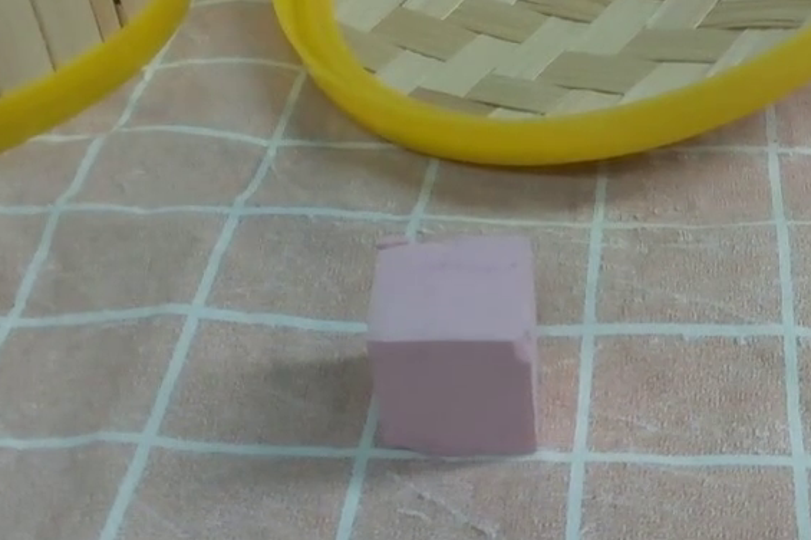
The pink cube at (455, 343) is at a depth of 27cm.
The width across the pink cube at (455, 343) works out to 3cm.
